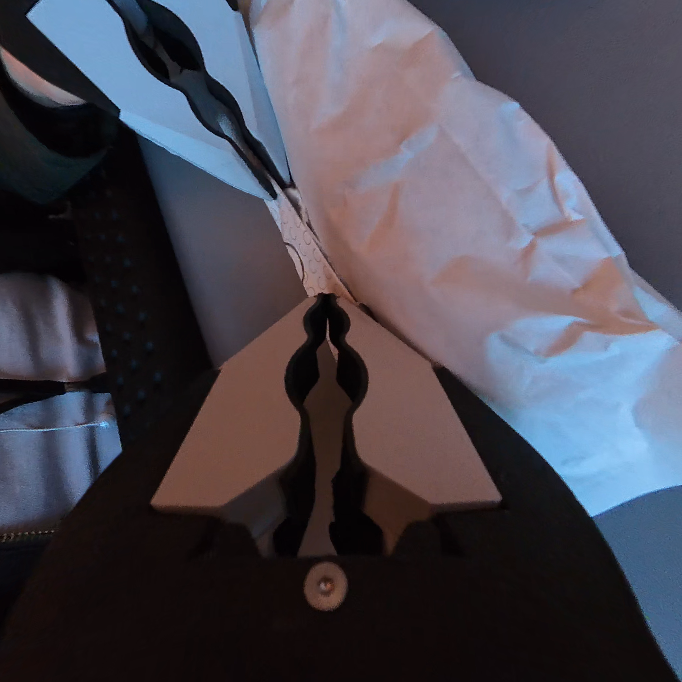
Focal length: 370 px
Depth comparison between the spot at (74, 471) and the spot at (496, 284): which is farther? spot at (74, 471)
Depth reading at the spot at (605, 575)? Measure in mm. 57
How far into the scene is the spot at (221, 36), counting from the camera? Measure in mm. 135
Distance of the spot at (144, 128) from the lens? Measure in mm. 140
